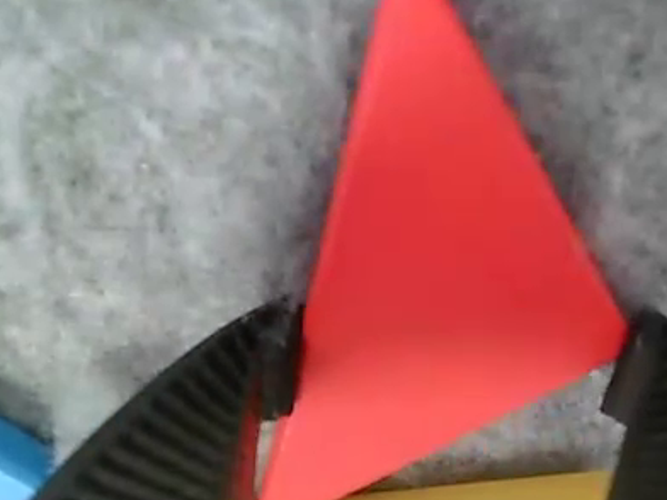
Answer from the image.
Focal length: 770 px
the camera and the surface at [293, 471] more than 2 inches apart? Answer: yes
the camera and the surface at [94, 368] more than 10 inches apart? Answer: no
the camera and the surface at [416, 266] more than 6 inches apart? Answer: no
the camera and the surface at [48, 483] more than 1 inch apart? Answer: yes
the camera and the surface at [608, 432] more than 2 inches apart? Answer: yes
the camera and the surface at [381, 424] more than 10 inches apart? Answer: no
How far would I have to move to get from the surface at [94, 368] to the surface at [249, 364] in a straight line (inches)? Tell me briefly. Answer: I'd say 1.3 inches.
